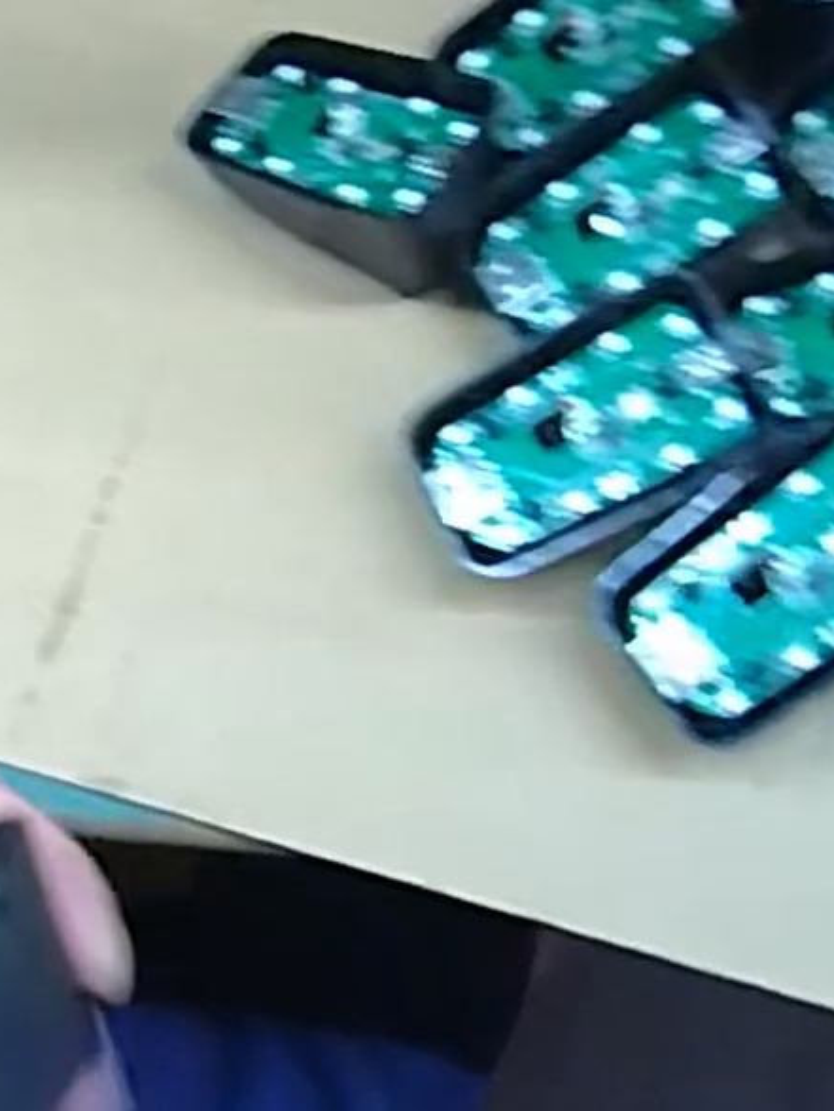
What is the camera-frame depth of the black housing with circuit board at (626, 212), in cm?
31.3
